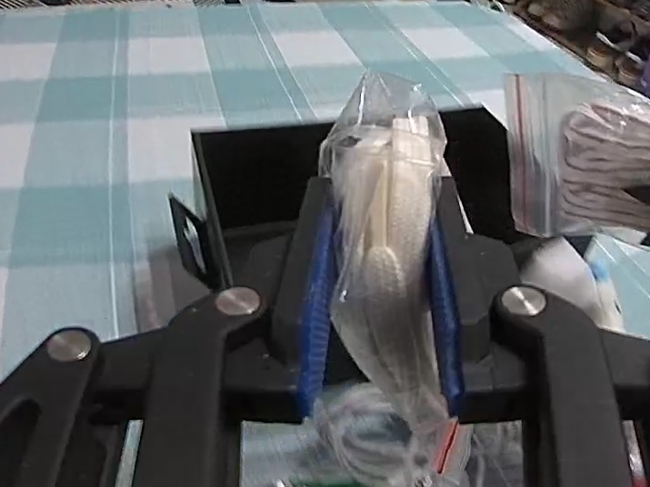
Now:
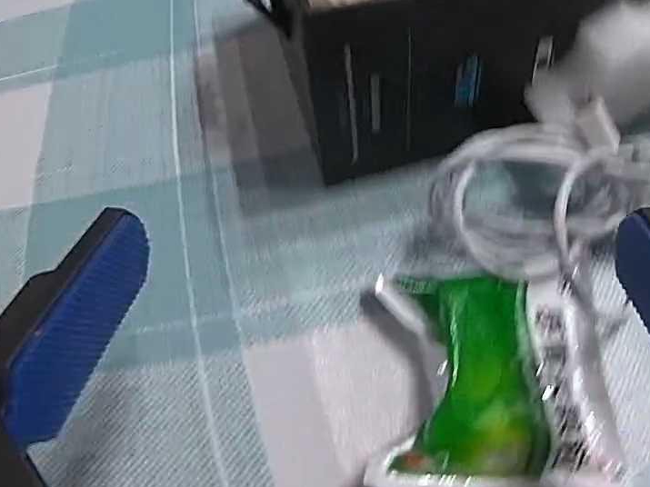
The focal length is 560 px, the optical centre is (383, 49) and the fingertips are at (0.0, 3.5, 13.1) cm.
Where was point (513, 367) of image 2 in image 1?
out of view
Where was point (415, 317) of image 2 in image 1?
out of view
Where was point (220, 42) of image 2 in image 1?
[153, 260]
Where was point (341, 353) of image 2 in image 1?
out of view
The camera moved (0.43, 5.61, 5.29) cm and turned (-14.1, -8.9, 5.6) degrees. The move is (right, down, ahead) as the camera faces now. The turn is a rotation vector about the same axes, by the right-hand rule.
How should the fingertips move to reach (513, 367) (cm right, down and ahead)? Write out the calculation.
Match in image 1: out of view, so can't triangulate
Depth ≈ 12.2 cm
Right of the camera ≈ 3.3 cm
Down from the camera ≈ 8.0 cm
Offset = (right, down, depth) − fingertips = (3.3, 8.0, 12.2) − (0.0, 3.5, 13.1) = (3.3, 4.5, -0.9) cm
Between the fingers? no
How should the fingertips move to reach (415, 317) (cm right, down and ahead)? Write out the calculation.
Match in image 1: out of view, so can't triangulate
Depth ≈ 13.8 cm
Right of the camera ≈ 0.8 cm
Down from the camera ≈ 7.2 cm
Offset = (right, down, depth) − fingertips = (0.8, 7.2, 13.8) − (0.0, 3.5, 13.1) = (0.8, 3.7, 0.7) cm
Between the fingers? no
